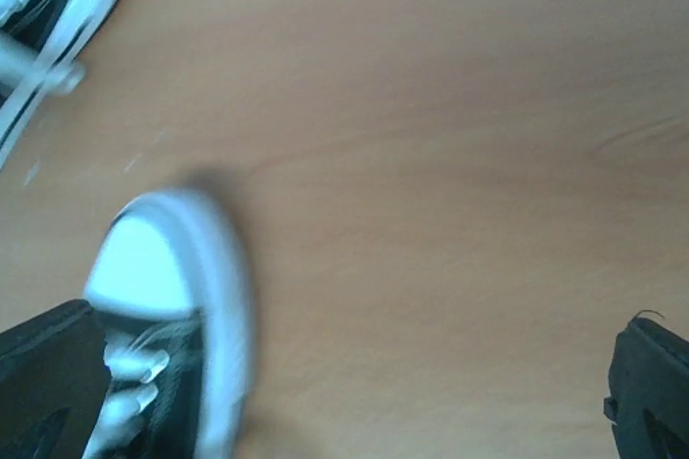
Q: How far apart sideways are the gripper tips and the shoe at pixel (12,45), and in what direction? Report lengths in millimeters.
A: left: 228 millimeters
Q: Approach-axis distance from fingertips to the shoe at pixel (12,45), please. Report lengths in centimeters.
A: 26.1 centimeters
